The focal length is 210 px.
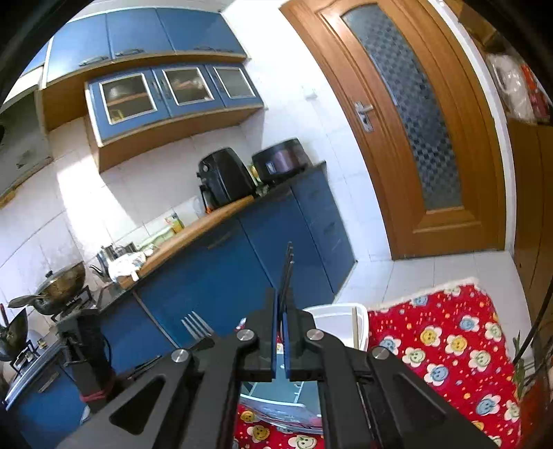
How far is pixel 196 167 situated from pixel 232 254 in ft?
2.513

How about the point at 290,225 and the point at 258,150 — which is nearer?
the point at 290,225

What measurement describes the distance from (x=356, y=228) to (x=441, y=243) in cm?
61.9

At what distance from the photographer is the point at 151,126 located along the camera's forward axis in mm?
736

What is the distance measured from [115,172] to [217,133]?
0.770 m

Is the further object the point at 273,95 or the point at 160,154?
the point at 273,95

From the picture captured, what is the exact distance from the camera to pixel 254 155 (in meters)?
1.196

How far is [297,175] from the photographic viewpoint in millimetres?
1076

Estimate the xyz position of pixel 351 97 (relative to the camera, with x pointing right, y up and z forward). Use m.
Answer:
(0.415, 0.796, 0.939)

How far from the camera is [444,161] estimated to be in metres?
0.825

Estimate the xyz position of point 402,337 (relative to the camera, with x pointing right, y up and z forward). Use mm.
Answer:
(211, -164, 285)

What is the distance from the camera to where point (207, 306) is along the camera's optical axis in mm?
675

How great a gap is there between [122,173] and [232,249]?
0.788m

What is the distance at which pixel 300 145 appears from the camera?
1174mm

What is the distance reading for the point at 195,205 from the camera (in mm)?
1190

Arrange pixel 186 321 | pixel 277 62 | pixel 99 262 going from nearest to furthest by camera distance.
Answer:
pixel 186 321 → pixel 99 262 → pixel 277 62

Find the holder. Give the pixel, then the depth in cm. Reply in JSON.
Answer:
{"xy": [340, 311], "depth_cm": 32.9}

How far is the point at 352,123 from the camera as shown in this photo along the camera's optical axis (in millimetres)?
1027
